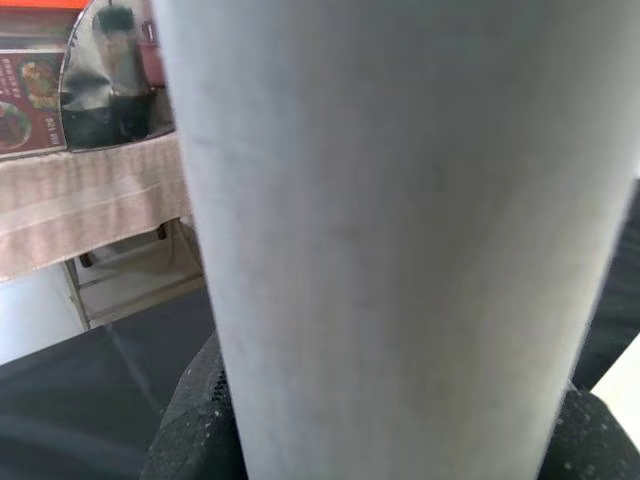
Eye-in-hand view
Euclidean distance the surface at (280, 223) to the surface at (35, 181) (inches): 30.5
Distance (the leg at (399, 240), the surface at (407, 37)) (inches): 0.8
